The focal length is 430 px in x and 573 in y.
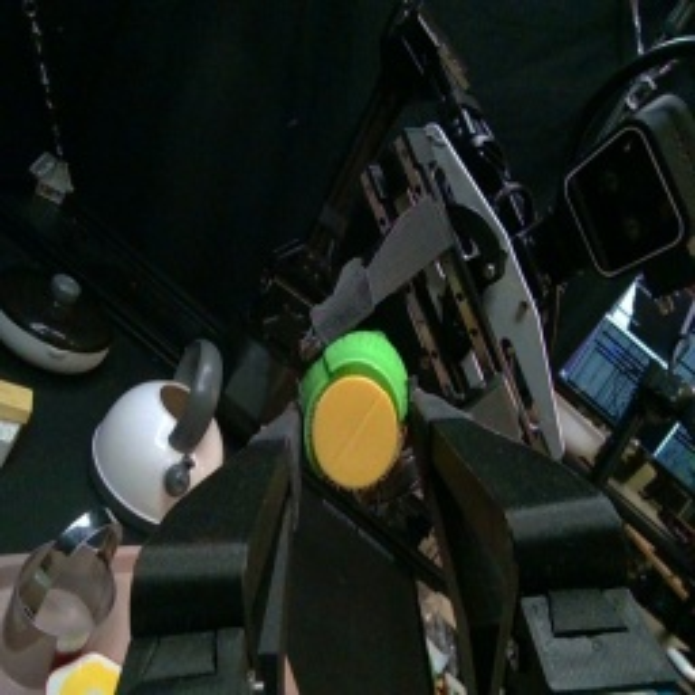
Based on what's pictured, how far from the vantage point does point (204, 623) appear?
2.71 inches

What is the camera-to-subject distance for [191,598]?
0.226 feet

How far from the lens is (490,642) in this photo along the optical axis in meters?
0.101
